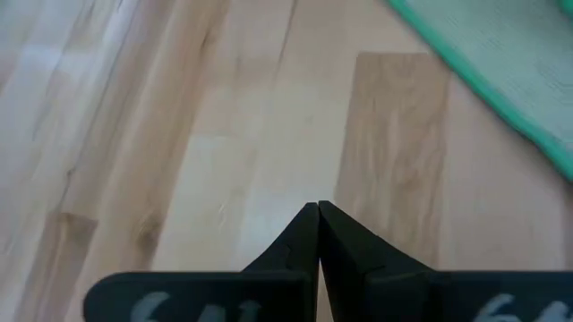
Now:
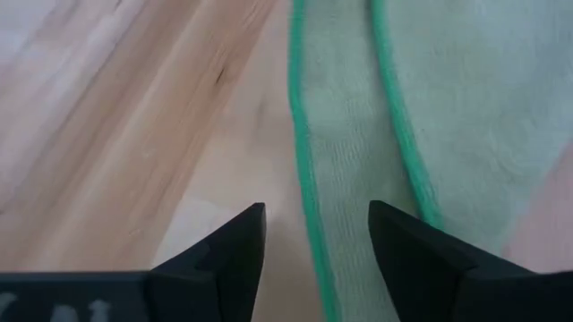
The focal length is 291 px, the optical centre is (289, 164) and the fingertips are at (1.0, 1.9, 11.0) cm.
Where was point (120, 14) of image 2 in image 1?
[123, 11]
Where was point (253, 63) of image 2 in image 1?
[229, 24]
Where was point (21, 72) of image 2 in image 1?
[63, 75]
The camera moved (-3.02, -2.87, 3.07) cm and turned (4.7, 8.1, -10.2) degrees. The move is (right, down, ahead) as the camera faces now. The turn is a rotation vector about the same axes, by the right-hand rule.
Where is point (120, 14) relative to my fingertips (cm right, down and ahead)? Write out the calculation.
In image 1: (123, 11)
Lens distortion: small
Corrected for the turn = (123, 11) rotated by (-4.7, -8.1, 10.2) degrees = (103, -3)
Shift in x = 103 - 120 = -17 px
Pixels from centre = 103 - 289 = -186 px
Depth = (focal length × move right - pixels from centre × move ahead) / shift = (291 × (-3.02) - (-186) × 3.07) / (-17) = (-878.82 - (-571.02)) / (-17) = -307.8 / (-17) = 18.1 cm
Right of the camera = (x - centre x) × depth / focal length = (120 - 289) × 18.1 / 291 = -10.5 cm
Down from the camera = (y - centre y) × depth / focal length = (14 - 164) × 18.1 / 291 = -9.3 cm
Offset = (right, down, depth) - fingertips = (-10.5, -9.3, 18.1) - (1.0, 1.9, 11.0) = (-11.5, -11.2, 7.1) cm
Between the fingers? no
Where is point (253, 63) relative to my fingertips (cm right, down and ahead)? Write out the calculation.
In image 1: (229, 24)
Lens distortion: small
Corrected for the turn = (229, 24) rotated by (-4.7, -8.1, 10.2) degrees = (212, 36)
Shift in x = 212 - 253 = -41 px
Pixels from centre = 212 - 289 = -77 px
Depth = (focal length × move right - pixels from centre × move ahead) / shift = (291 × (-3.02) - (-77) × 3.07) / (-41) = (-878.82 - (-236.39)) / (-41) = -642.43 / (-41) = 15.7 cm
Right of the camera = (x - centre x) × depth / focal length = (253 - 289) × 15.7 / 291 = -1.9 cm
Down from the camera = (y - centre y) × depth / focal length = (63 - 164) × 15.7 / 291 = -5.4 cm
Offset = (right, down, depth) - fingertips = (-1.9, -5.4, 15.7) - (1.0, 1.9, 11.0) = (-2.9, -7.3, 4.7) cm
Between the fingers? no
